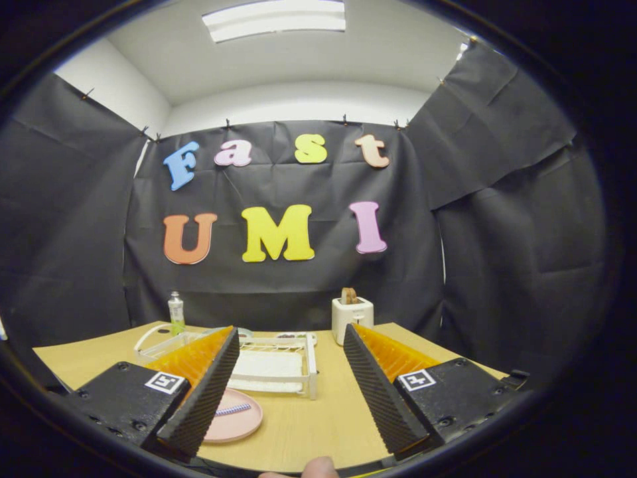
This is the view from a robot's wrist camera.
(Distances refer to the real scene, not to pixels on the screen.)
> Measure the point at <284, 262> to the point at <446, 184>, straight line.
99.2 cm
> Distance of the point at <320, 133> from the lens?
123.9 cm
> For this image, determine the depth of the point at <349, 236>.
108.9 cm
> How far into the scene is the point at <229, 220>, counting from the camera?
102.7 cm
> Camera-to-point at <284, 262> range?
101.5 cm
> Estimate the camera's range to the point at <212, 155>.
110.4 cm
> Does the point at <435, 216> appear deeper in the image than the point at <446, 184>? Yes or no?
yes
